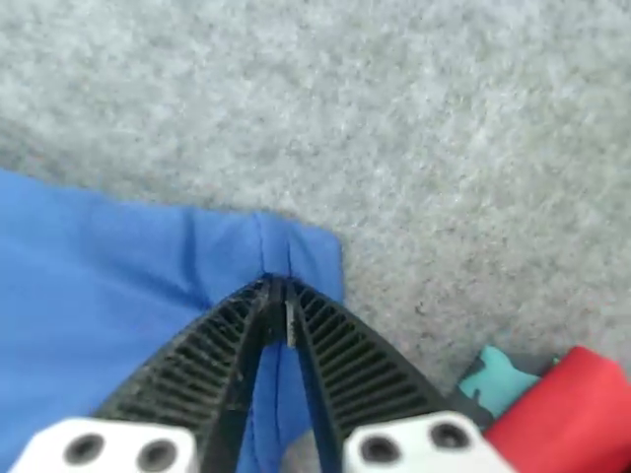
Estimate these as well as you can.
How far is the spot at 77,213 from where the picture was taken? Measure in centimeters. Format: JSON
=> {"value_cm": 11.0}
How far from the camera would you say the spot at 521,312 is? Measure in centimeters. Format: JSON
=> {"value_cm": 13.1}
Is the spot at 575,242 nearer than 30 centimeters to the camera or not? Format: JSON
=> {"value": true}
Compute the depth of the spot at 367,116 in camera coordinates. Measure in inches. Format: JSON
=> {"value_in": 4.5}
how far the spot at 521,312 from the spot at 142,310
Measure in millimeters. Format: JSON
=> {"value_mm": 106}
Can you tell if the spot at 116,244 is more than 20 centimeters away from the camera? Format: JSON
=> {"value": false}
